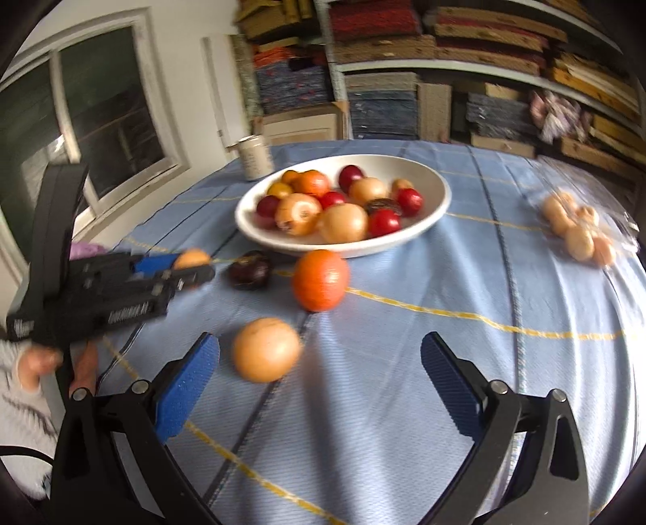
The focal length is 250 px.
What's the range from the camera to the spot at pixel x=338, y=377 in centimetres? Reply in plain English. Answer: From the viewpoint of this photo, the spot at pixel x=338, y=377 is 15.0 cm away.
Which is nearest the camera out of the spot at pixel x=288, y=120 and the spot at pixel x=510, y=368? Reply in plain English. Answer: Comparing the spot at pixel x=288, y=120 and the spot at pixel x=510, y=368, the smaller distance from the camera belongs to the spot at pixel x=510, y=368.
Under 60 cm from the camera, the spot at pixel x=506, y=179? (Y/N) Answer: Y
The spot at pixel x=369, y=248 — depth in centimetres? Reply in plain English. Answer: Measured from the camera, the spot at pixel x=369, y=248 is 19.7 cm away.
What's the straight distance from the spot at pixel x=338, y=377 over to the spot at pixel x=288, y=120 in centimetres? Reply in plain English. Answer: The distance from the spot at pixel x=338, y=377 to the spot at pixel x=288, y=120 is 152.2 cm.
At what distance from the camera does the spot at pixel x=177, y=125 appear in centimetres? Reply in plain English. Answer: From where the picture was taken, the spot at pixel x=177, y=125 is about 107.6 cm away.
I need the actual distance from the spot at pixel x=369, y=248 to the spot at pixel x=506, y=179, not the on-screen one. Report lengths in centimetres. Reply in plain English. Answer: Measured point to point, the spot at pixel x=369, y=248 and the spot at pixel x=506, y=179 are 36.4 cm apart.
